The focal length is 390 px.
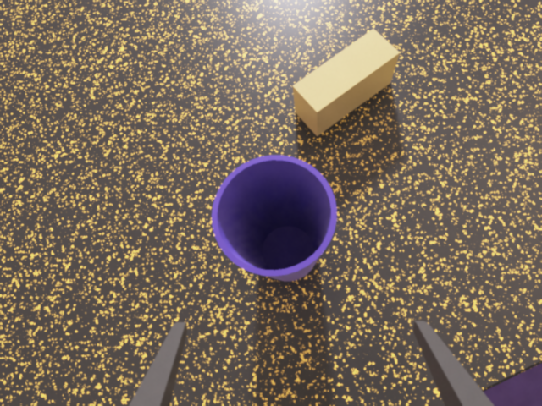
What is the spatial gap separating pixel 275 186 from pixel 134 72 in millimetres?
231

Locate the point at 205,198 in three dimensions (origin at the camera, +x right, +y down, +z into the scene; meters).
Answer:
(-0.057, -0.004, 0.341)

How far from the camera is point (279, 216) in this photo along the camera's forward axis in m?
0.301

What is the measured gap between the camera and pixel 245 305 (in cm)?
31.0

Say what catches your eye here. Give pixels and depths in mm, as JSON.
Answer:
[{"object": "cup", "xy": [274, 216], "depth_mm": 299}, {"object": "block", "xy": [345, 81], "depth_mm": 314}]

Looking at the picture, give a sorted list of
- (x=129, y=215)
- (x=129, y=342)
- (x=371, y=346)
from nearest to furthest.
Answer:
1. (x=371, y=346)
2. (x=129, y=342)
3. (x=129, y=215)

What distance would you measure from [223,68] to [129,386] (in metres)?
0.291

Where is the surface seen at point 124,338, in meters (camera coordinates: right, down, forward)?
(-0.117, 0.108, 0.313)

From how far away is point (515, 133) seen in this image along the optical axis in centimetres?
32.9

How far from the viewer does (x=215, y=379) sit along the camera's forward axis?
0.296 meters

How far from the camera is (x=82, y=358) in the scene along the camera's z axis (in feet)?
1.022

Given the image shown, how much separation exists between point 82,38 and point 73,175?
156 millimetres

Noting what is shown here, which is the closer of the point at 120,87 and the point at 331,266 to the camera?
the point at 331,266

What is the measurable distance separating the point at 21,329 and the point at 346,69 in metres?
0.342

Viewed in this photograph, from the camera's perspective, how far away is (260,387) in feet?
0.954

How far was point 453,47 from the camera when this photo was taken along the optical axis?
1.180 feet

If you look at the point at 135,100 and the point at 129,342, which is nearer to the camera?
the point at 129,342

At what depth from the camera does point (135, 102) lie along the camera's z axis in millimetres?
380
